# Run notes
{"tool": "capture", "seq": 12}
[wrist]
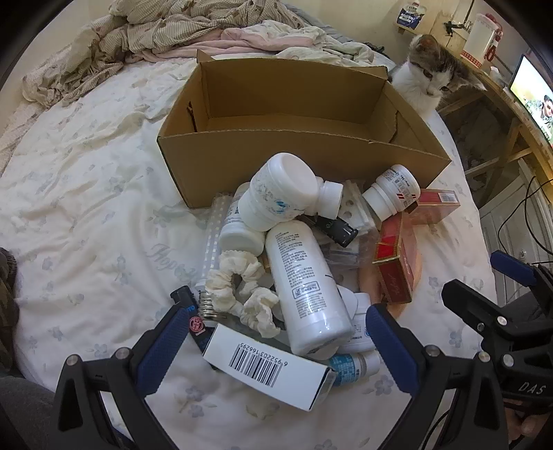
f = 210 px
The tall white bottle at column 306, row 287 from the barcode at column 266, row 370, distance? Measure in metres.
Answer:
Roughly 0.055 m.
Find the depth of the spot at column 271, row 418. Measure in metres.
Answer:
Roughly 0.133 m.
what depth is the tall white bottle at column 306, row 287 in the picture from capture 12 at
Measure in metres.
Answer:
Roughly 0.123 m.
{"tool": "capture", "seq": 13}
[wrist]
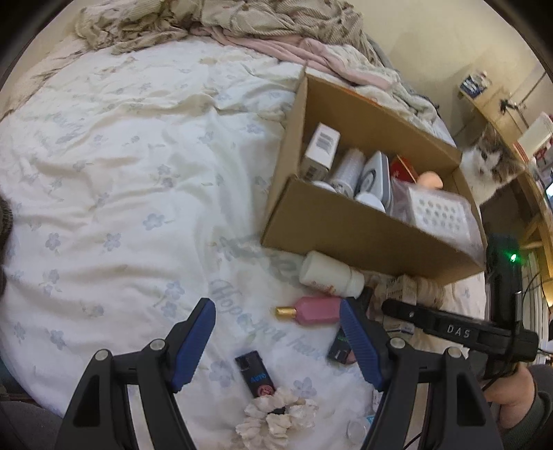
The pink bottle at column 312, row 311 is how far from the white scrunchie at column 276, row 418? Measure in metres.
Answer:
Roughly 0.098 m.
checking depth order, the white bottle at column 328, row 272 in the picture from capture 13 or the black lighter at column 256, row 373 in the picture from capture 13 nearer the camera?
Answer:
The black lighter.
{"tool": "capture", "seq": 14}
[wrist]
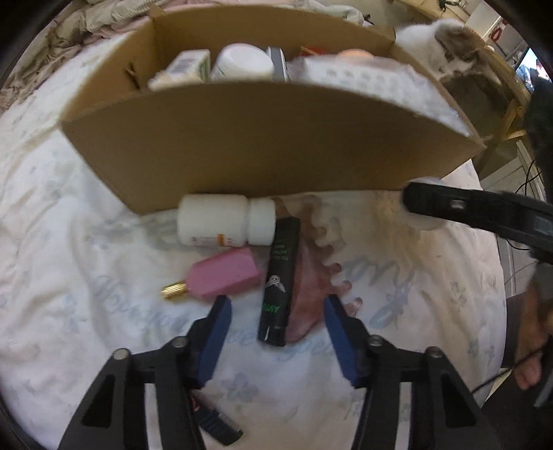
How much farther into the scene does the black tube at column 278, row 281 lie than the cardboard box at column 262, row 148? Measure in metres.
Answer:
Roughly 0.026 m.
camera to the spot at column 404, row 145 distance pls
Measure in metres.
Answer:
Roughly 0.105 m.
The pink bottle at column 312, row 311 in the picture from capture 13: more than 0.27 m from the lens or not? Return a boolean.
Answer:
False
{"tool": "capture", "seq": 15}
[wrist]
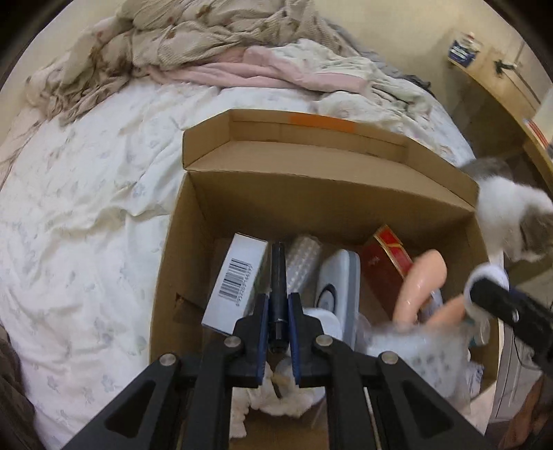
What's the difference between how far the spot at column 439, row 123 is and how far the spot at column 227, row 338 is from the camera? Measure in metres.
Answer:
Roughly 0.308 m.
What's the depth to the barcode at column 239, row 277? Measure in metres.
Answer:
Roughly 0.155 m.
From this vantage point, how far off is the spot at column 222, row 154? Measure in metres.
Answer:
Roughly 0.179 m.
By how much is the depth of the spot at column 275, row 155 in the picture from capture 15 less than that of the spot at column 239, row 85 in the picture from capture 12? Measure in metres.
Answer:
0.051 m.
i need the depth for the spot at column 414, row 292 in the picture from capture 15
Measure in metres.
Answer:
Roughly 0.139 m.
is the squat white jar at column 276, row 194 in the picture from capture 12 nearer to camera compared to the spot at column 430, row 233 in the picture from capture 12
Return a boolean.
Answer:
True
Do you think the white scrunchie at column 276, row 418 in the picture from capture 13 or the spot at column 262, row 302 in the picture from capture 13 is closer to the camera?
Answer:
The white scrunchie at column 276, row 418 in the picture from capture 13.
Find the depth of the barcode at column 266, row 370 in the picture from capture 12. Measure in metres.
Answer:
Roughly 0.105 m.
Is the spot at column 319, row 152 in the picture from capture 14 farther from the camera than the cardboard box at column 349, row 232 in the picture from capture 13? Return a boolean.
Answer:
False
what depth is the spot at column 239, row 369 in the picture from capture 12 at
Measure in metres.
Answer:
Roughly 0.109 m.
